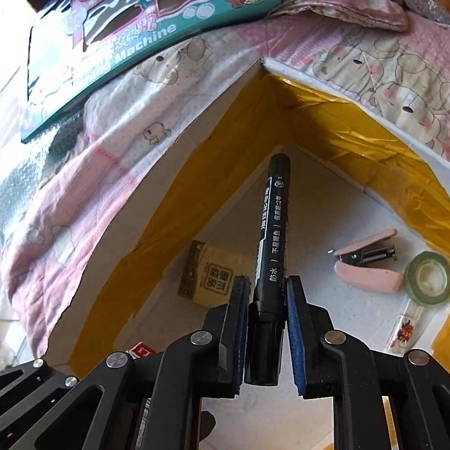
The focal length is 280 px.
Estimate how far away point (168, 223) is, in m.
0.21
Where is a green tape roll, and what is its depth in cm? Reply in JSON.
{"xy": [430, 279], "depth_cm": 20.4}
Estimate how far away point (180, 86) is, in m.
0.30
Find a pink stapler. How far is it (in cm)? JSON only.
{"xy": [368, 278], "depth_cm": 20.8}
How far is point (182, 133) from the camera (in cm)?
16.2
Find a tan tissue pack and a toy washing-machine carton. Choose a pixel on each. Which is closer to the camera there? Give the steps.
Tan tissue pack: pixel (213, 279), depth: about 23.1 cm
Toy washing-machine carton: pixel (159, 20), depth: about 28.2 cm
Compare the depths: 23.1 < 28.2
Closer to the camera: tan tissue pack
